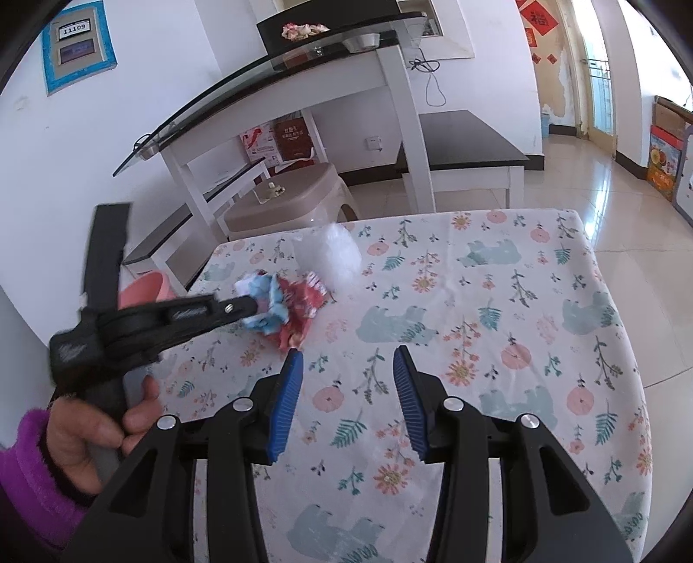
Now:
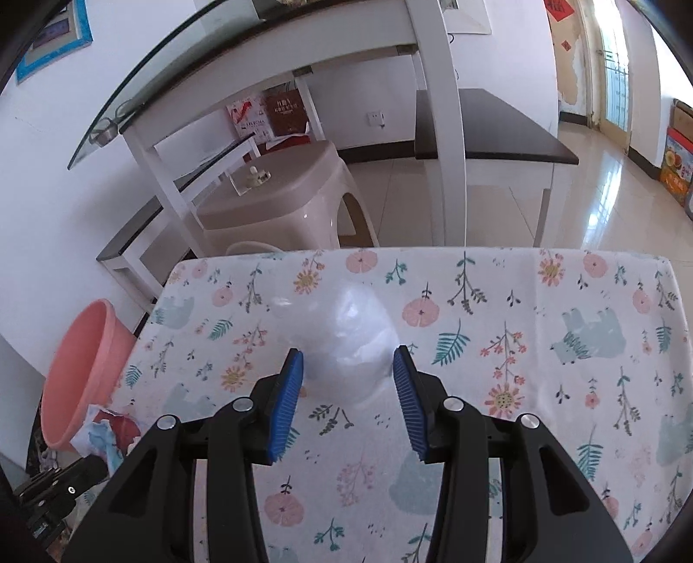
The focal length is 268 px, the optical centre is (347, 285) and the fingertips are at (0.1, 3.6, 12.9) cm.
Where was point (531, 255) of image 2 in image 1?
[448, 215]
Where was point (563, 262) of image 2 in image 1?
[470, 216]
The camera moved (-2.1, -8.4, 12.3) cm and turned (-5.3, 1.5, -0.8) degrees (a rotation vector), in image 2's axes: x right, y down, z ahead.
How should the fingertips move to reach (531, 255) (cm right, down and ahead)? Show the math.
Match in image 1: (448, 215)
Lens distortion: too large to triangulate
Depth ≈ 15.7 cm
Right of the camera ≈ 13.1 cm
Down from the camera ≈ -2.1 cm
From the fingertips = (right, down, depth) − fingertips = (13.1, -2.1, 15.7) − (0.1, 3.6, 12.9) = (13.0, -5.7, 2.8) cm
Between the fingers? no
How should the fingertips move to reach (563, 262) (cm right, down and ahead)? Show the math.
Match in image 1: (470, 216)
Lens distortion: too large to triangulate
Depth ≈ 14.5 cm
Right of the camera ≈ 15.5 cm
Down from the camera ≈ -1.7 cm
From the fingertips = (right, down, depth) − fingertips = (15.5, -1.7, 14.5) − (0.1, 3.6, 12.9) = (15.4, -5.3, 1.6) cm
Between the fingers? no
